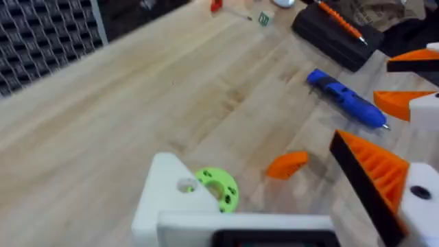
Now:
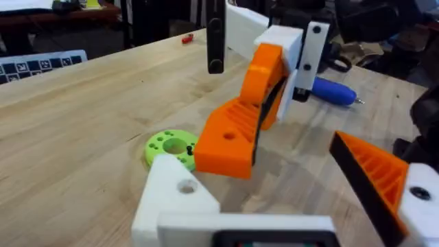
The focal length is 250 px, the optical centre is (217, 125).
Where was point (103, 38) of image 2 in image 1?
out of view
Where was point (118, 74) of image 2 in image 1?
[146, 69]
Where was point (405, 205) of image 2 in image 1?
on the gripper
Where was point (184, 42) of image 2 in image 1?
[213, 9]
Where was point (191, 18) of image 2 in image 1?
out of view
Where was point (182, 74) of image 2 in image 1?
[213, 70]
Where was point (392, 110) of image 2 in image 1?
[414, 133]
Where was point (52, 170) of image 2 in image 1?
[105, 212]
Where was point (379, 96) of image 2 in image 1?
hidden
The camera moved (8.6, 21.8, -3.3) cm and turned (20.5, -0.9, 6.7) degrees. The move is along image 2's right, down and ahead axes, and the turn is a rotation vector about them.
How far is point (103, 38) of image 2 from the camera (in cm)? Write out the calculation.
Match in image 1: out of view, so can't triangulate
Depth by eye ≈ 295.1 cm
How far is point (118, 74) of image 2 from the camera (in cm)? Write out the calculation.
Match in image 1: (146, 69)
Lens distortion: small
Without the rotation = (146, 69) rotated by (-20.5, 0.9, -6.7) degrees = (150, 168)
Shift in y = 168 − 74 = 94 px
Pixels from centre = 168 − 125 = 43 px
Depth = (focal length × move down − pixels from centre × move ahead) / shift = (250 × 21.8 − 43 × (-3.3)) / 94 = (5450 − (-141.9)) / 94 = 5591.9 / 94 = 59.5 cm
